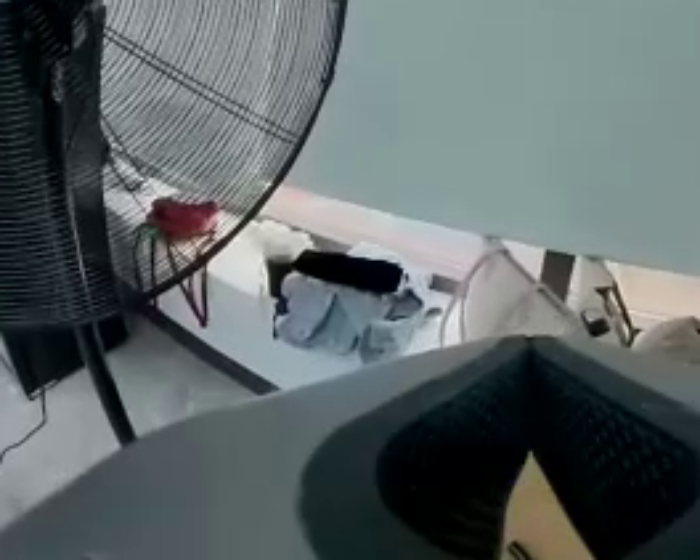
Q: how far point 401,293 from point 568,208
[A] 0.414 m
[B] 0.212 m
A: [A] 0.414 m
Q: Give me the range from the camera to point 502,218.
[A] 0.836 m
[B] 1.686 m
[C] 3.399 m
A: [A] 0.836 m
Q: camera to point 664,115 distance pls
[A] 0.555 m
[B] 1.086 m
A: [A] 0.555 m
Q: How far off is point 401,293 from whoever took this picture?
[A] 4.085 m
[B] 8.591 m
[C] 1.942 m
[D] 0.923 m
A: [D] 0.923 m
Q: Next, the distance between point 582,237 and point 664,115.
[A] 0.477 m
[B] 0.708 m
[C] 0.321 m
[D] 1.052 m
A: [C] 0.321 m
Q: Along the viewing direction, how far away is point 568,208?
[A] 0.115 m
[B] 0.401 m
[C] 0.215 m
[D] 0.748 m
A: [D] 0.748 m
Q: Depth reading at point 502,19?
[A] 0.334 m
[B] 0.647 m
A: [B] 0.647 m
